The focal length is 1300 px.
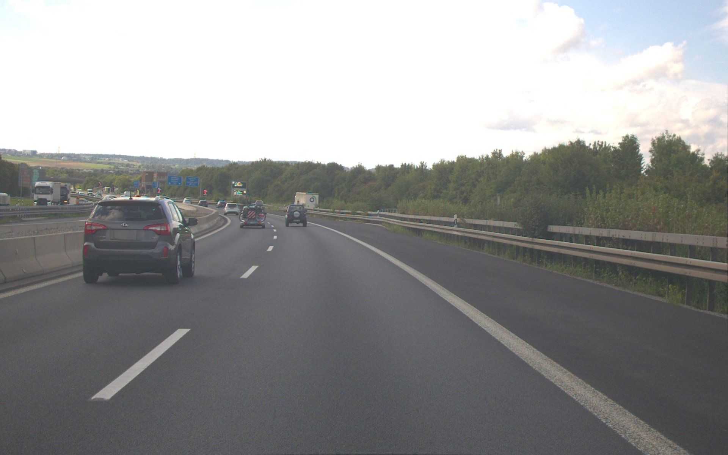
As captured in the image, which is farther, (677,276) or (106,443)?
(677,276)

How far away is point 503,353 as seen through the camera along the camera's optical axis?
45.9ft

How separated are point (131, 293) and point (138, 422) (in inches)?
549

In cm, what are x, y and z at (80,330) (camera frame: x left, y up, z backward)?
(346, -132, -1599)

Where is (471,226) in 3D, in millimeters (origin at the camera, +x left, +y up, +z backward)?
(-5077, -166, -59769)

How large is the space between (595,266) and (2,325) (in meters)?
19.7

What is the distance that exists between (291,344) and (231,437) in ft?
19.2

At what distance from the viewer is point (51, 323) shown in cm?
1681

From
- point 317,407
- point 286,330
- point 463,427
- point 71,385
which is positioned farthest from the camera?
point 286,330

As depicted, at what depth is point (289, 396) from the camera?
10614 millimetres

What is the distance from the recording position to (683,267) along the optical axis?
23.8 m

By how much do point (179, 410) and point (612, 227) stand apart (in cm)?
2298

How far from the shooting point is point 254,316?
59.7 ft

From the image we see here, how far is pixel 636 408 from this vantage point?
10.2 metres

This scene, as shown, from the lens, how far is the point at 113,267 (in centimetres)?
2327

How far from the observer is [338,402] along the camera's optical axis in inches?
407

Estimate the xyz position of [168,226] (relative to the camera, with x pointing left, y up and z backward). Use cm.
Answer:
(349, -7, -2351)

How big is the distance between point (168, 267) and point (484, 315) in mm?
6975

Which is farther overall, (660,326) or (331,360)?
(660,326)

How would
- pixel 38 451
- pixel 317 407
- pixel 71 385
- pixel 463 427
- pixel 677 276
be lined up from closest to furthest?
pixel 38 451, pixel 463 427, pixel 317 407, pixel 71 385, pixel 677 276

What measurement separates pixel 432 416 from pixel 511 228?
38488 mm

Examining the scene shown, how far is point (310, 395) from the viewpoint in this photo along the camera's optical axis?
10.6m

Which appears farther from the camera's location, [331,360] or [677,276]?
[677,276]
